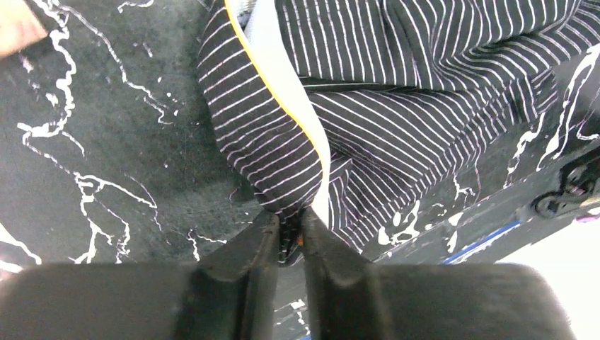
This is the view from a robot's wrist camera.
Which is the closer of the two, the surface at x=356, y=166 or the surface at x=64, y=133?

surface at x=64, y=133

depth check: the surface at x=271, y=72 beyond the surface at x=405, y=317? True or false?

True.

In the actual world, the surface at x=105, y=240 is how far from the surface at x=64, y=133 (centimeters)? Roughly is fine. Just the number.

6

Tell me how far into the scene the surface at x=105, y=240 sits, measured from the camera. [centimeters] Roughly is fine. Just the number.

17

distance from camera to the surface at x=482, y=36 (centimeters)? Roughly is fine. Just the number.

16

